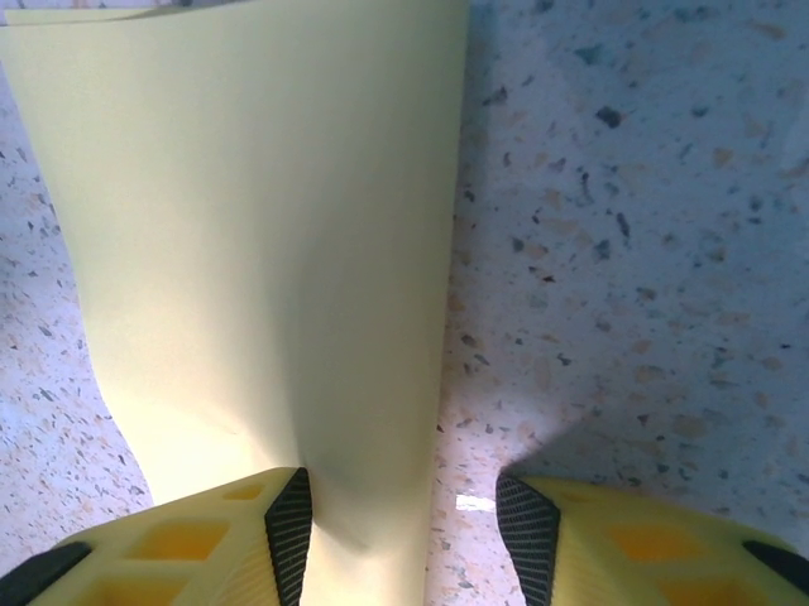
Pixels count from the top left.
(1) Aligning with the paper at (253, 227). Lateral correction? Vertical correction?
[A] right: 0.027 m; up: 0.047 m
[B] left: 0.027 m; down: 0.047 m
[C] right: 0.027 m; down: 0.047 m
[D] left: 0.027 m; up: 0.047 m
Solution: D
(2) How far away from the viewer does the paper at (253, 227) sit?
[A] 0.083 m
[B] 0.176 m
[C] 0.040 m
Solution: A
